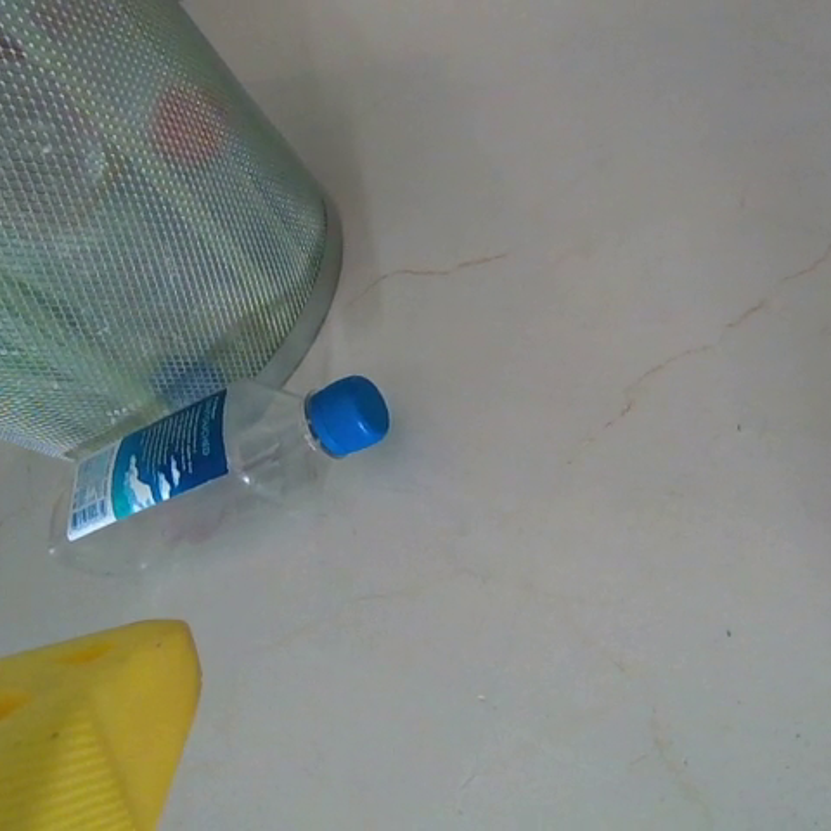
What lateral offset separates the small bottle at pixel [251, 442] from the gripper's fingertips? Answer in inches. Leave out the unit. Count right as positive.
-4.3

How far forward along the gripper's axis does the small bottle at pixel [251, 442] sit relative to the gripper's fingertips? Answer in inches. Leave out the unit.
6.7

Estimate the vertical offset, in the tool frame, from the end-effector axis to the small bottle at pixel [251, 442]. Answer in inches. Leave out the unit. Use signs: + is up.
-2.4

